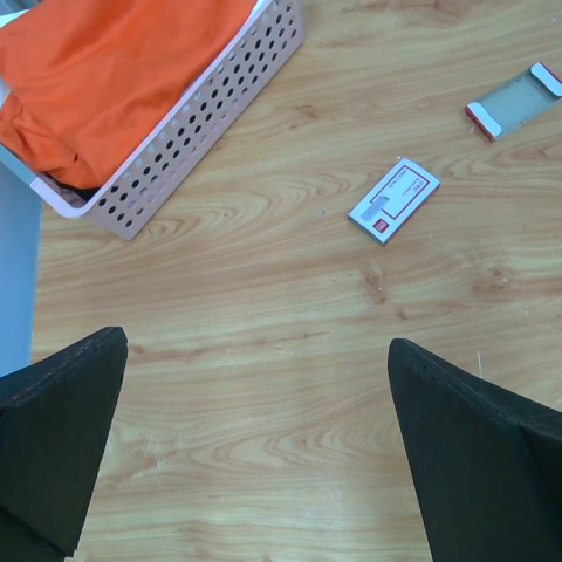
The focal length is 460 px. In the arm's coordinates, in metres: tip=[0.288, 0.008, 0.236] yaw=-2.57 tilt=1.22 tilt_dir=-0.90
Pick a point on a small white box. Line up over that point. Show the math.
Small white box: pixel (406, 186)
Spot straight below the gripper: (333, 403)
Gap right in the picture ≈ 0.067 m
Gap up in the picture ≈ 0.169 m
Picture right, in the arm's axes = (cos(yaw), sin(yaw)) = (cos(-2.57), sin(-2.57)) = (-0.841, -0.541)
Picture up, in the arm's axes = (-sin(yaw), cos(yaw)) = (0.541, -0.841)
Move = gap right × picture right + gap up × picture up = 0.067 × (-0.841, -0.541) + 0.169 × (0.541, -0.841) = (0.035, -0.178) m
Goal = tip + move = (0.288, 0.008) + (0.035, -0.178) = (0.323, -0.170) m
Distance to move = √(0.035² + (-0.178)²) = 0.181 m
Lined up already (within 0.02 m)? 0.181 ≥ 0.02, so no
